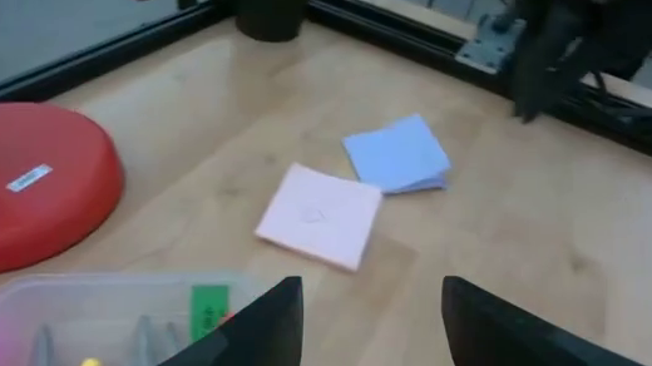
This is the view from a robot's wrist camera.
Relative to the gripper, the green eraser near (211, 296) is on the left.
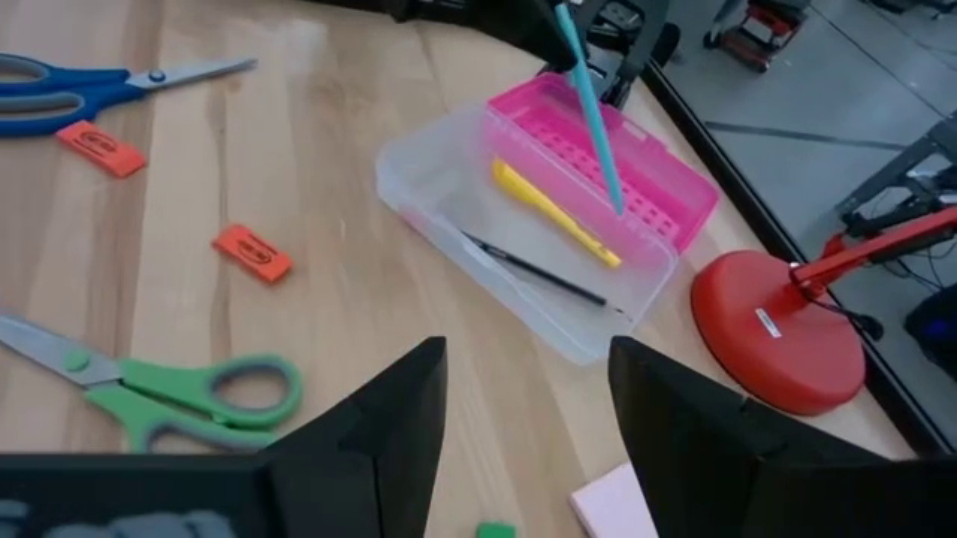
Relative to the gripper, the teal pen near (579, 72) is on the right.
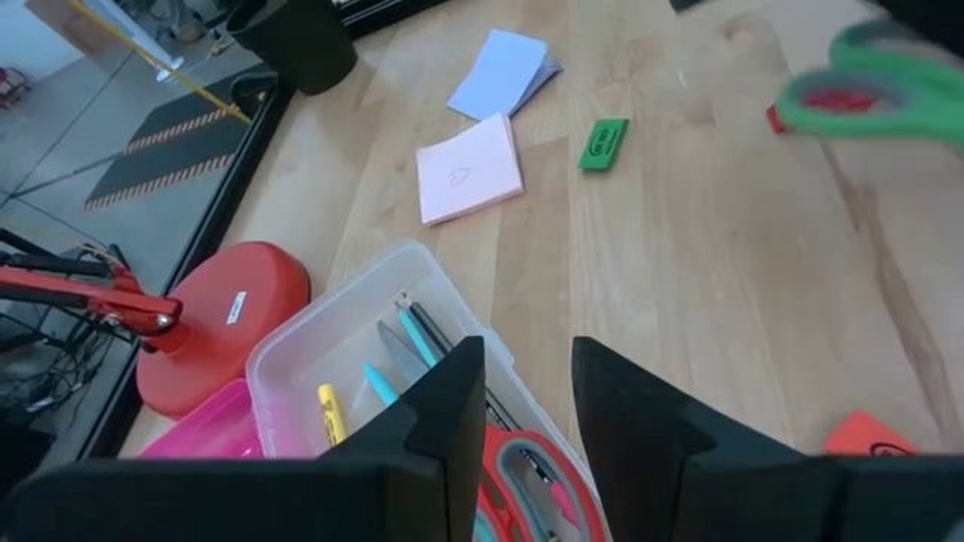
Relative to the gripper, the yellow pen near (326, 390) is on the left.
